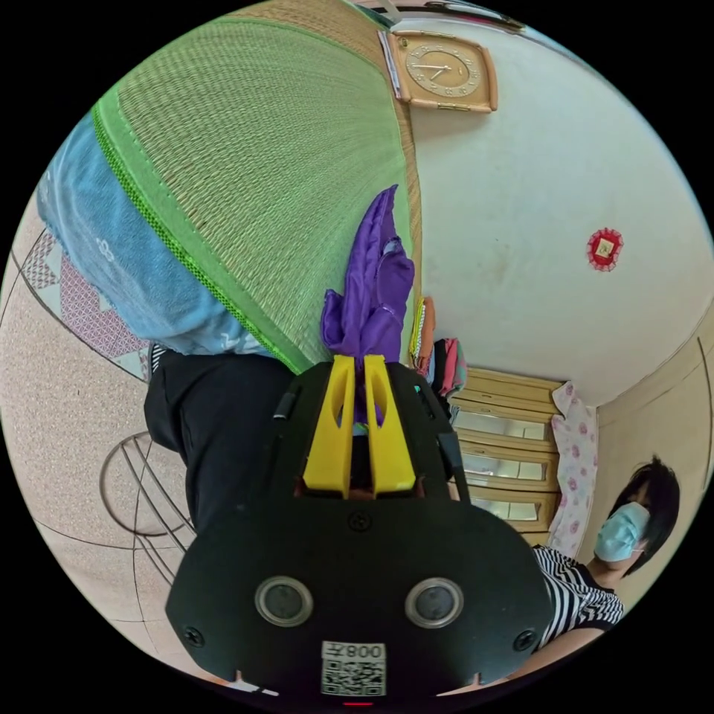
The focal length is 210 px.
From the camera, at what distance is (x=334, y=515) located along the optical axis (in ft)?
0.156

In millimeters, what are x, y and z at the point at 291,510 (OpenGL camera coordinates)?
(-19, -41, -48)

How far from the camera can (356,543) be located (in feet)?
0.135

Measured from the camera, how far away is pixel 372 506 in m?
0.050

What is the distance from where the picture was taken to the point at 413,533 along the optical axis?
0.140 feet

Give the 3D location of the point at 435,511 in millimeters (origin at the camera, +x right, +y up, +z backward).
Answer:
(21, -41, -47)

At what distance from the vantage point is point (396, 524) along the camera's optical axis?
4.5cm

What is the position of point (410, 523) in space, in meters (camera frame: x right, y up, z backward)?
(0.014, -0.043, -0.045)

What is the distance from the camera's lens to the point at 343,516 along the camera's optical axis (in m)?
0.047

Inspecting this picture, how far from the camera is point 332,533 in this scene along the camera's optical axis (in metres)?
0.043

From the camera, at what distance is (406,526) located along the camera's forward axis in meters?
0.045

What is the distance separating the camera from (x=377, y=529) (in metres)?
0.044
